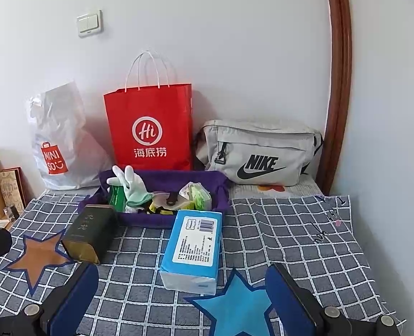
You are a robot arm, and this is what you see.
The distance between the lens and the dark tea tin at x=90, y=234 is 14.2in.
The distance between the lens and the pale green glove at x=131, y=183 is 20.4in.
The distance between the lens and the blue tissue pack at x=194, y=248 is 13.8in.
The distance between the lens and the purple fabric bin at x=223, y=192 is 21.8in.
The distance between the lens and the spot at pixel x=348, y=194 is 25.5in.
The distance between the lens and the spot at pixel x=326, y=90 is 26.4in.
